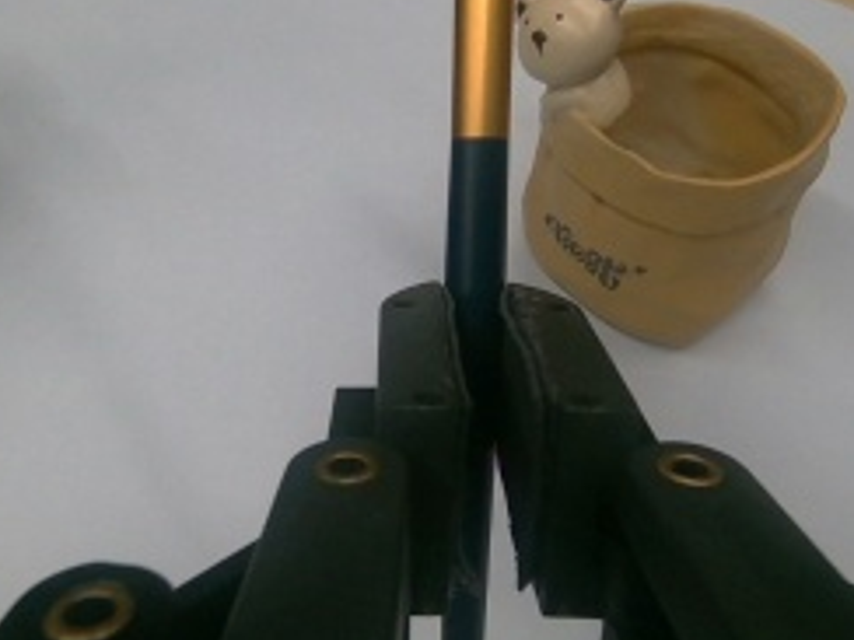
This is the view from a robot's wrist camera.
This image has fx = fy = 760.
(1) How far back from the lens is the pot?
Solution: ~18.9 cm
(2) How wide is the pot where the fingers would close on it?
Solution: ~7.4 cm
